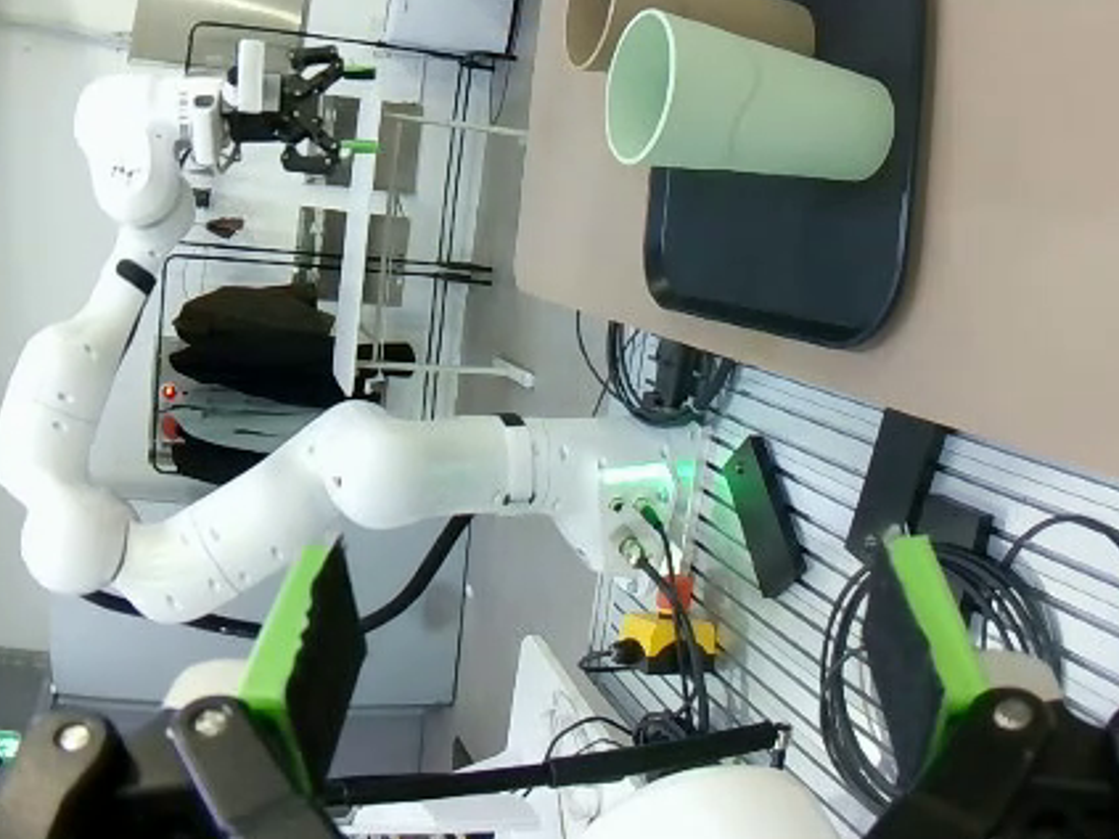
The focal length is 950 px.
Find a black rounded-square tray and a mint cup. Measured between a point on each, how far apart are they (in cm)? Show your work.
Black rounded-square tray: at (800, 258), depth ≈ 62.8 cm
Mint cup: at (710, 99), depth ≈ 48.4 cm
Difference across the image ≈ 11.4 cm
Depth difference = 62.8 - 48.4 = 14.4 cm
Distance = √(difference across the image² + depth difference²) = √(11.4² + 14.4²) = 18.4 cm
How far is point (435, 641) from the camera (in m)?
4.554
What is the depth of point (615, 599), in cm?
114.9
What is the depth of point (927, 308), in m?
0.509
